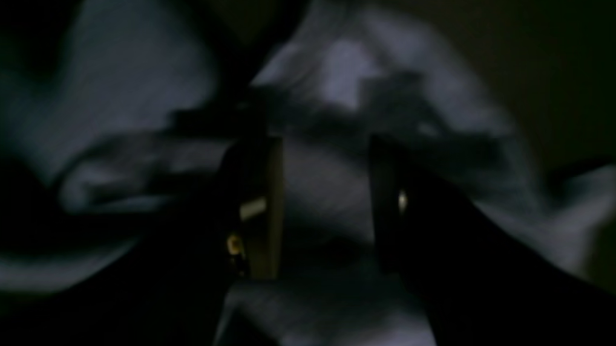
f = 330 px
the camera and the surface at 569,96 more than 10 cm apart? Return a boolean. true
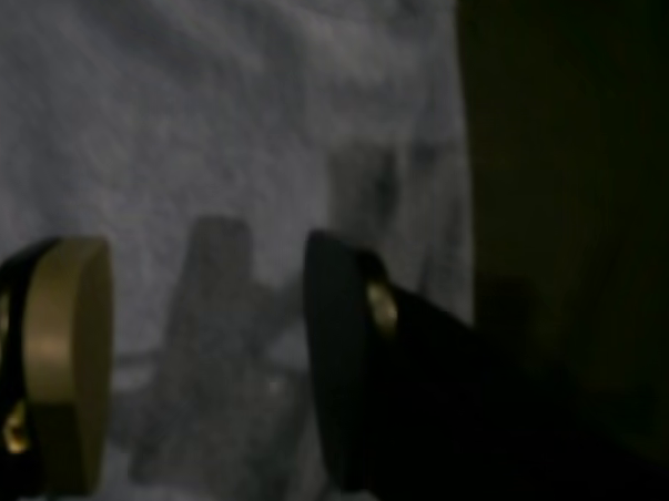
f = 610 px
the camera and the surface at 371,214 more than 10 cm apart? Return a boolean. true
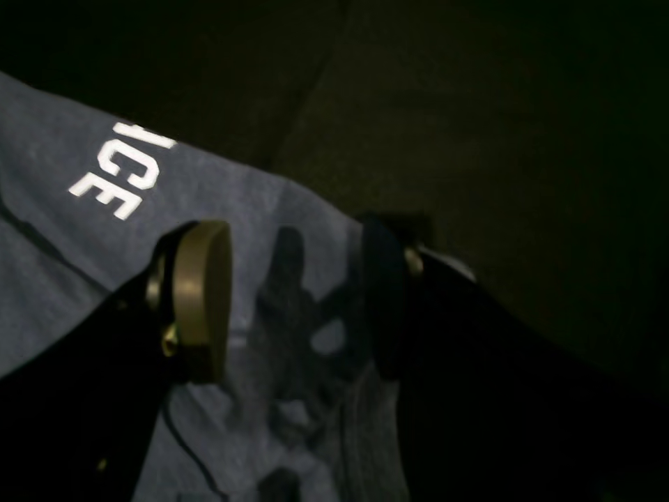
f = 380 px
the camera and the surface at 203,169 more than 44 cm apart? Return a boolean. false
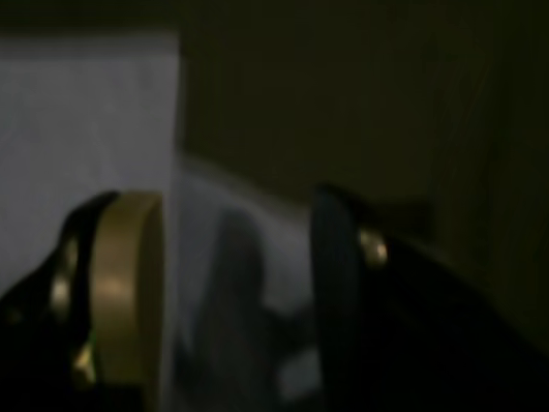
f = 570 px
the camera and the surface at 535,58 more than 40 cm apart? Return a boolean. false
